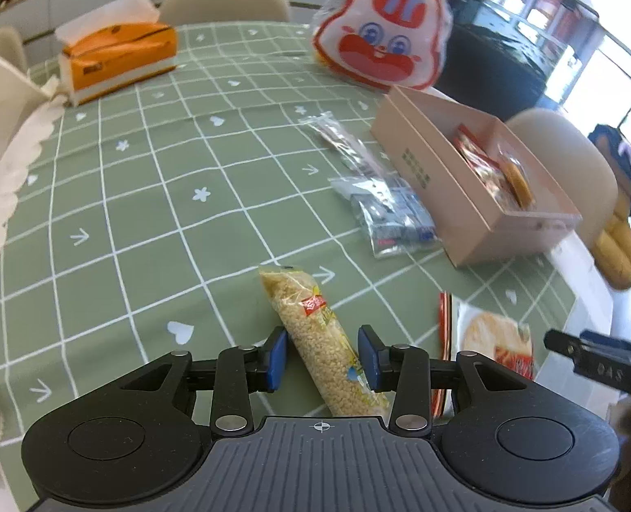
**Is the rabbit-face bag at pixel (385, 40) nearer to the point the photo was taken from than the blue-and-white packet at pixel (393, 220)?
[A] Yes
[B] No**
[B] No

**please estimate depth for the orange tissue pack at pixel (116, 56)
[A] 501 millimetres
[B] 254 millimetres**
[B] 254 millimetres

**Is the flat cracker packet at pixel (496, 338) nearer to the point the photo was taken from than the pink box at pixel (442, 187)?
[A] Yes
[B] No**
[A] Yes

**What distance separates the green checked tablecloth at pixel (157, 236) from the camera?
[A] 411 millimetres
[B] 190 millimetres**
[B] 190 millimetres

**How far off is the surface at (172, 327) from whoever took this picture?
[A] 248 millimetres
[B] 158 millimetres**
[B] 158 millimetres

